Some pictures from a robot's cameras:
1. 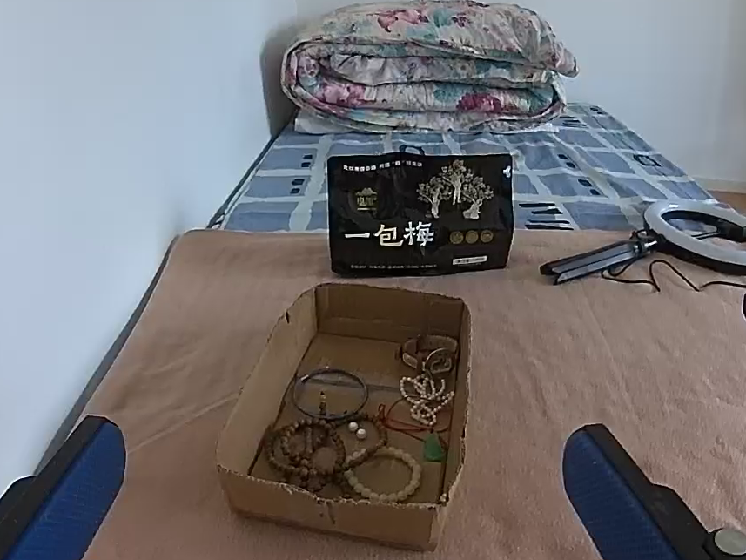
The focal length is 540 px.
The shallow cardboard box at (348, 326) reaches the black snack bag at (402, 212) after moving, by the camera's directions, 6.7 centimetres to the right, 13.0 centimetres up and 8.5 centimetres forward.
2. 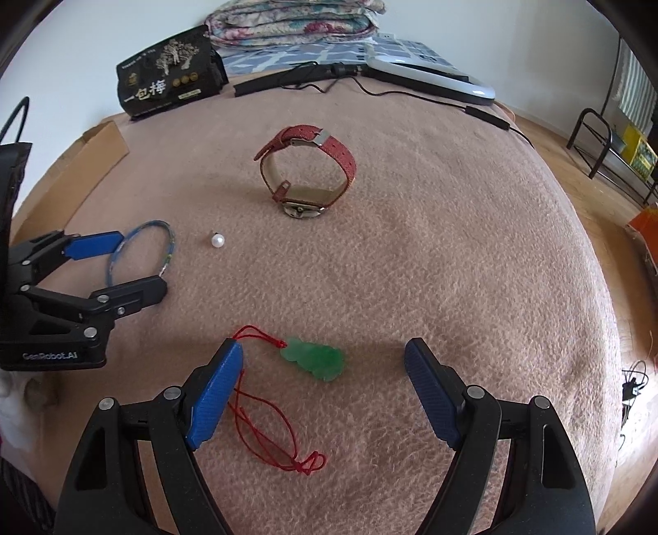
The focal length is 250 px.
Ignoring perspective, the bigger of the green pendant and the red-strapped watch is the red-strapped watch.
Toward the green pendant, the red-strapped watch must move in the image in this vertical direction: down.
